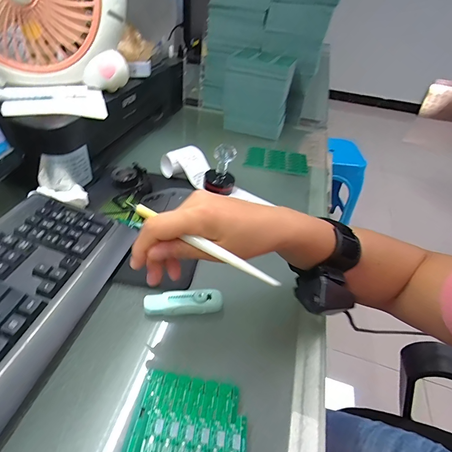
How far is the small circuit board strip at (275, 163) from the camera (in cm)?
62.8
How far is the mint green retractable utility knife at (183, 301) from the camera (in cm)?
34.2
